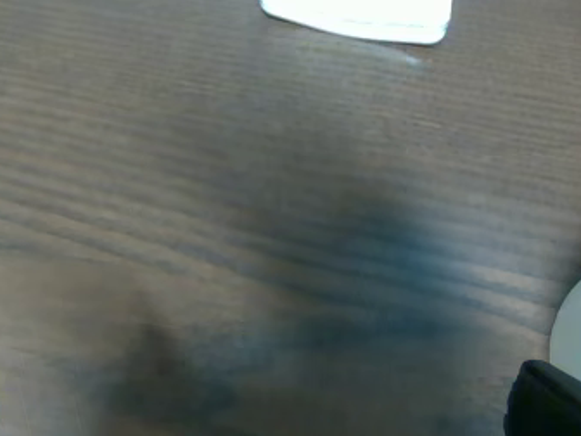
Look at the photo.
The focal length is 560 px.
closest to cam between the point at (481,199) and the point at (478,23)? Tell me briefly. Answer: The point at (481,199) is in front.
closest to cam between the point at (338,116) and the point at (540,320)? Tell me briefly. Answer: The point at (540,320) is in front.
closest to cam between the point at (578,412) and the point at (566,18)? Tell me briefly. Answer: The point at (578,412) is in front.
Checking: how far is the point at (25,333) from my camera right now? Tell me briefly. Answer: The camera is 178 mm from the point at (25,333).
